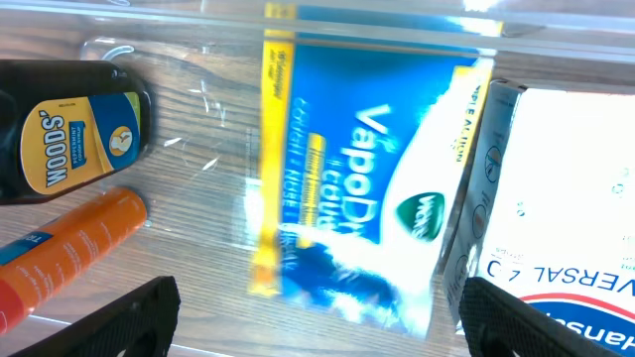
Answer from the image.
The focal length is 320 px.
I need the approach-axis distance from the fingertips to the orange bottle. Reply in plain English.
About 4cm along the axis.

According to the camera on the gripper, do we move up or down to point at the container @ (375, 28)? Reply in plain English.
Head up to aim at the container.

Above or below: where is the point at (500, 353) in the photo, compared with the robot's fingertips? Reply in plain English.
The point at (500, 353) appears below the robot's fingertips in the photo.

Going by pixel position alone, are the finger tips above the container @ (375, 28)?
No.

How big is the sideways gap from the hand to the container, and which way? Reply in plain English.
Around 3cm right.

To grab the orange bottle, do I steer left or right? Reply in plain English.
Should be left.

